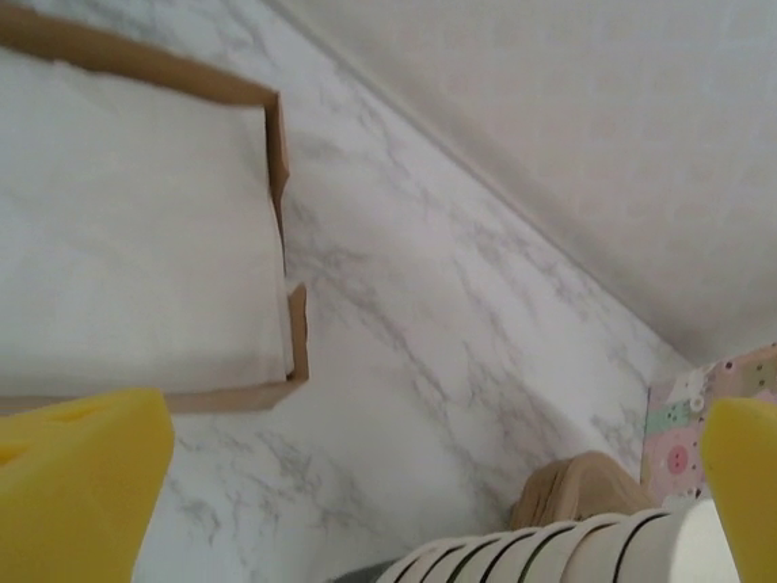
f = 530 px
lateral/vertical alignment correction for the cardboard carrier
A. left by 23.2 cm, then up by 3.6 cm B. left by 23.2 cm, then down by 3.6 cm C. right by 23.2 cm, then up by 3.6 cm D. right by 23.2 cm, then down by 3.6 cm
A. left by 23.2 cm, then up by 3.6 cm

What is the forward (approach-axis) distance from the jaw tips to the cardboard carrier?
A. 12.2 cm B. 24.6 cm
B. 24.6 cm

